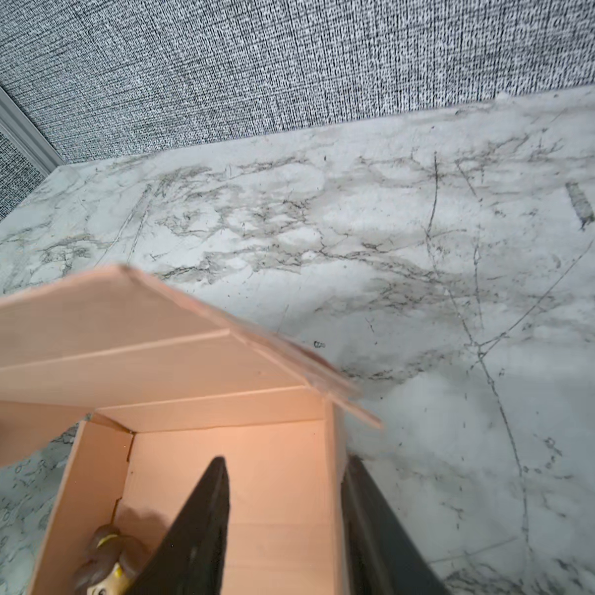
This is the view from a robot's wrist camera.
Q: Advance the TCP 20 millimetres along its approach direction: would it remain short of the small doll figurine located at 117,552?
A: yes
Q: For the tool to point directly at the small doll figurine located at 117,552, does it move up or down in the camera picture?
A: down
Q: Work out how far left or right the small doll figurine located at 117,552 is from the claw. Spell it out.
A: left: ninety-five millimetres
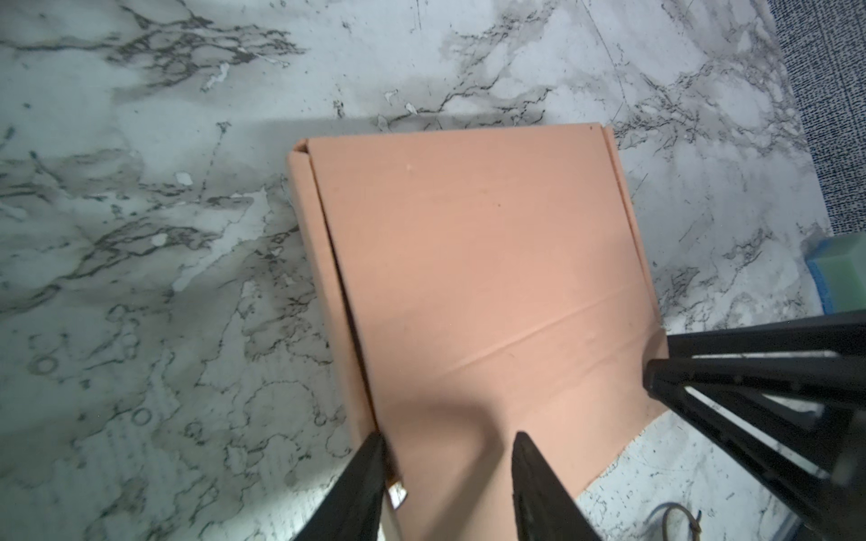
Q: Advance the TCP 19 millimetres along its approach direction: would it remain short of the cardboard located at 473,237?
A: yes
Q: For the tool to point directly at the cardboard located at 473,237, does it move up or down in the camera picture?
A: up
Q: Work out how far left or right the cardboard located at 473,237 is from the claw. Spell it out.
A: right: eleven millimetres
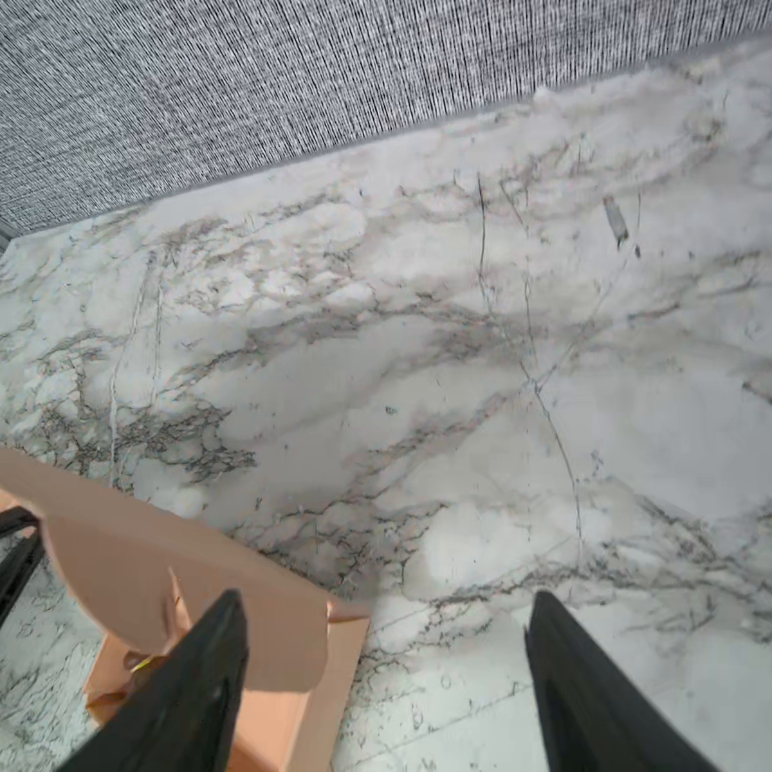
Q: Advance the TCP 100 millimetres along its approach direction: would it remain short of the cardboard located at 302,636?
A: no
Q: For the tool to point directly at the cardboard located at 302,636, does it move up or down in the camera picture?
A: down
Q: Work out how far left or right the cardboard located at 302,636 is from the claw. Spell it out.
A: left: forty-two millimetres
